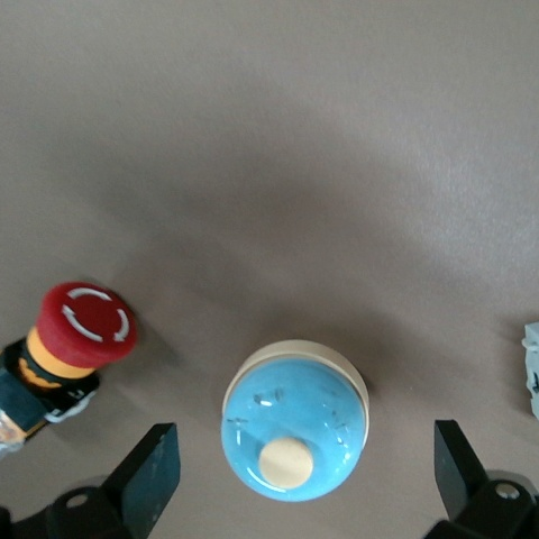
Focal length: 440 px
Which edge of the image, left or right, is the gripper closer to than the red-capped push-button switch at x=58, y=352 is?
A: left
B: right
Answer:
B: right
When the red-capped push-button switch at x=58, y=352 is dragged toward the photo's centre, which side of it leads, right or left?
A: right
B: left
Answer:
A: right
